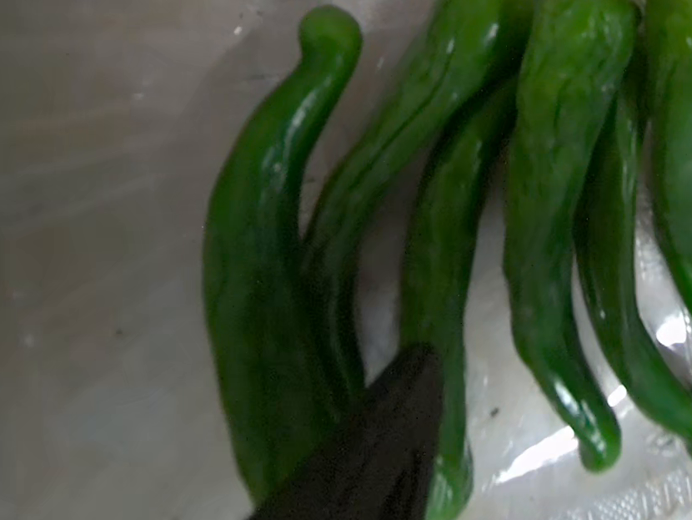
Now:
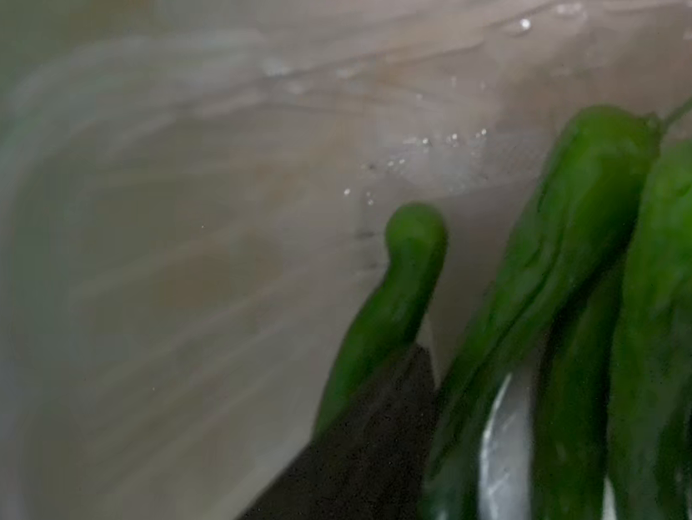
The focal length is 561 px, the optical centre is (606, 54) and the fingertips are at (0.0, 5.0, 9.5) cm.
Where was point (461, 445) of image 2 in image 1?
[341, 237]
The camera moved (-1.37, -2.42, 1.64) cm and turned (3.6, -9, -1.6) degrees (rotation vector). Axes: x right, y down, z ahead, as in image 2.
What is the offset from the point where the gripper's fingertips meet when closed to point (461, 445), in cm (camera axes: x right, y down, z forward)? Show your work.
In image 1: (341, 237)
Lens distortion: small
Corrected for the turn = (341, 237) rotated by (-3.6, 9, 1.6) degrees = (433, 259)
Shift in y = 259 - 445 = -186 px
Pixels from centre = 259 - 54 = 205 px
Depth = (focal length * move down - pixels from centre * move ahead) / shift = (561 * (-2.42) - 205 * 1.64) / (-186) = (-1357.62 - 336.2) / (-186) = -1693.82 / (-186) = 9.1 cm
Right of the camera ≈ -2.4 cm
Down from the camera ≈ 6.0 cm
Offset = (right, down, depth) - fingertips = (-2.4, 6.0, 9.1) - (0.0, 5.0, 9.5) = (-2.4, 1.0, -0.4) cm
Between the fingers? maybe
